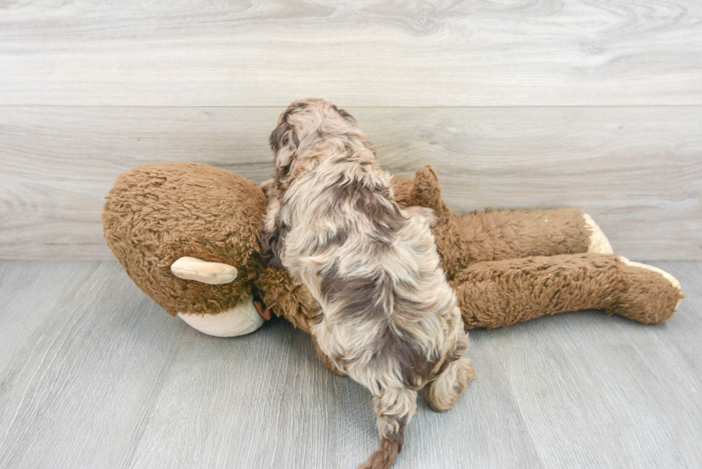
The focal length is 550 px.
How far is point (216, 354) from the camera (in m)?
0.640
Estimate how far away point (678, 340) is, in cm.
66.2
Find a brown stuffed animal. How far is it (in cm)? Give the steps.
Pixel: (472, 249)
Edge pixels: (107, 236), (678, 283)
Apparent size = √((678 − 107)² + (283 − 236)²) = 573 px
Actual size ≈ 66.0 cm
Depth = focal length × actual size / apparent size = 550 × 66.0 / 573 = 63.4 cm
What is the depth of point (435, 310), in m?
0.506
